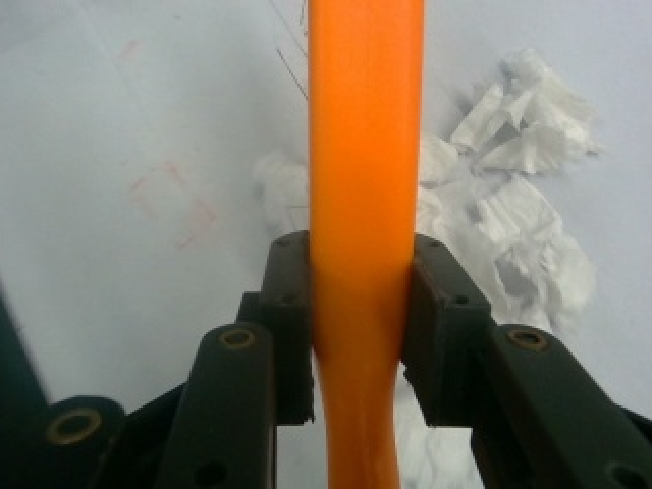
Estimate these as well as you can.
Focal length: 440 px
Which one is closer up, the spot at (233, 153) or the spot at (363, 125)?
spot at (363, 125)
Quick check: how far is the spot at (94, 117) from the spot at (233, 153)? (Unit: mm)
81
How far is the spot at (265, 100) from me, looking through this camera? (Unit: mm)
237
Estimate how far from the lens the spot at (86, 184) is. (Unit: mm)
232
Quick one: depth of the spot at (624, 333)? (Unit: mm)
209
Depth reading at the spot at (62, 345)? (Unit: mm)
218
